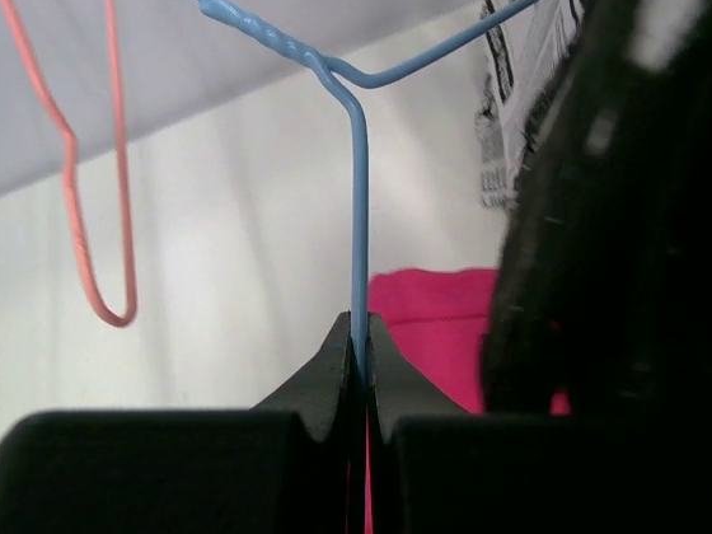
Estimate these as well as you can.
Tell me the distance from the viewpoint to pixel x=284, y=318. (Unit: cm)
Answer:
50.0 centimeters
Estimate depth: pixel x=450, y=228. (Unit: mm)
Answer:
508 millimeters
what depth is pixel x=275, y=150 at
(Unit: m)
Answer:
0.611 meters
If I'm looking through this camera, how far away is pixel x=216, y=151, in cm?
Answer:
63.0 centimeters
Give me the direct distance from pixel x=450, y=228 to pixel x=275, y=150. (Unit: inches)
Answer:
9.6 inches
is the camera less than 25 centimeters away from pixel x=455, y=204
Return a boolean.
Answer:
false
